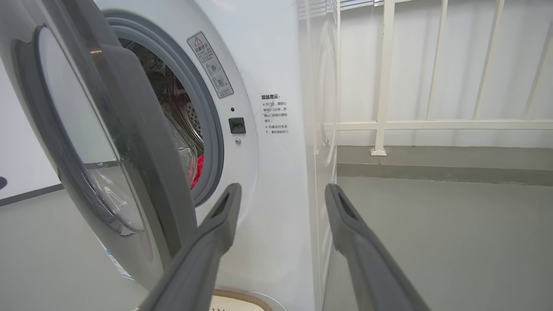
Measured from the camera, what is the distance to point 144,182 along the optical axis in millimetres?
158

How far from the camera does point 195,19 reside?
0.838 feet

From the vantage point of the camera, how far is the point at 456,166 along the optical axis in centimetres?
96.4

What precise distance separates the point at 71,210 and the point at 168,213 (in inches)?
57.87

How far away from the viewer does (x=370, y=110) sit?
1193 millimetres

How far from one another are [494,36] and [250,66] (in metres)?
1.17

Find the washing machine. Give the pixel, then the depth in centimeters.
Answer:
[268, 65], 23.4 centimeters

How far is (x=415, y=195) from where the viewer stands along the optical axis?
92.1 centimetres

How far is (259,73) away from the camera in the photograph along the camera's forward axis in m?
0.24

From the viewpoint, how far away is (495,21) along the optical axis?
0.79 m

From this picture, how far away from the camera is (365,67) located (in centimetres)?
112.1

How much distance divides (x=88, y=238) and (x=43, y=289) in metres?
0.27

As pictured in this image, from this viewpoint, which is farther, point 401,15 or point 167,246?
point 401,15

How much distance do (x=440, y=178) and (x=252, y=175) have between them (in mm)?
1053

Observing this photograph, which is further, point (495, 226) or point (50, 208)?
point (50, 208)

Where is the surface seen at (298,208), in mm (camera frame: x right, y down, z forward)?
(32, 51, 307)

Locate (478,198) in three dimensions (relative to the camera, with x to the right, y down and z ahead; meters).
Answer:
(0.836, 0.104, 0.843)

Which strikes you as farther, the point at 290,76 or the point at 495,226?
the point at 495,226
